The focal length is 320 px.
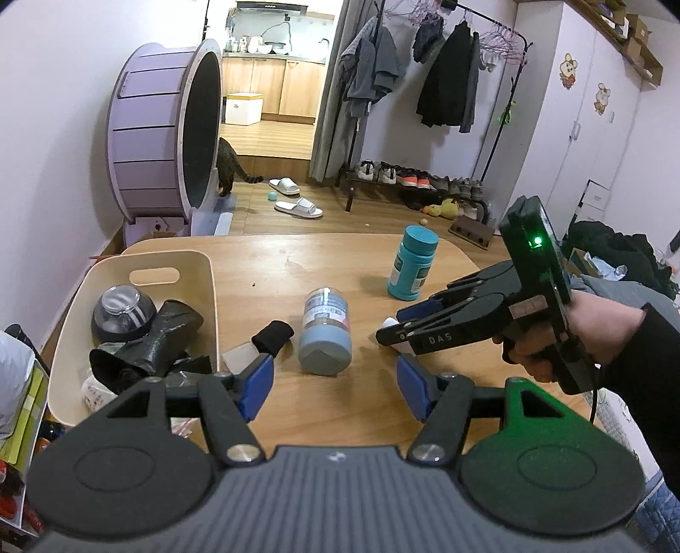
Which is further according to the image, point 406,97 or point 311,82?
point 311,82

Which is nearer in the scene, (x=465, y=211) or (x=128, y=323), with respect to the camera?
(x=128, y=323)

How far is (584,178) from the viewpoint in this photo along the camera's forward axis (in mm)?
1794

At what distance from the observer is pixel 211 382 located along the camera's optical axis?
0.097m

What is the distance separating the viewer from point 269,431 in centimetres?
24.3

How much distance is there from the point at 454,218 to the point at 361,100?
100.9 centimetres

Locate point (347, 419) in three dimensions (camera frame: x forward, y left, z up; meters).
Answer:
(0.266, -0.010, -0.116)

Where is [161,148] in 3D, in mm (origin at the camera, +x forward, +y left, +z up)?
(837, 559, 448)

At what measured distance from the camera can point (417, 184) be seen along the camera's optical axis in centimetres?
190.4

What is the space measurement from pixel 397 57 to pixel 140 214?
1540 mm

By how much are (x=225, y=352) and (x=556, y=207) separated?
251.6cm

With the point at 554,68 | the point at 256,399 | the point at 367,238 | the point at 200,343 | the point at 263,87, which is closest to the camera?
the point at 256,399

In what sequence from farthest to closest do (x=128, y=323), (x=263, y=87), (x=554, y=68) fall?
(x=263, y=87) > (x=554, y=68) > (x=128, y=323)

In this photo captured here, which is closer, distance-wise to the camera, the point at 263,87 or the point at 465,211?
the point at 465,211

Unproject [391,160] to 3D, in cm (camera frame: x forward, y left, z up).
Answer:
(205.0, -38.3, 88.2)

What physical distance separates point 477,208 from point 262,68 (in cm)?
259.3

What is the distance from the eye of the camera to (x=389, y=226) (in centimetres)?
179.4

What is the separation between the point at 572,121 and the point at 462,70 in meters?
0.936

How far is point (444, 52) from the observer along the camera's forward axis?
4.512ft

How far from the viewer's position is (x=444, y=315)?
0.841 ft

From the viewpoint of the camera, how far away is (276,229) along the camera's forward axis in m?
1.548

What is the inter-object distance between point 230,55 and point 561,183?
330.6cm

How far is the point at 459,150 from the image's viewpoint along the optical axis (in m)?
2.067
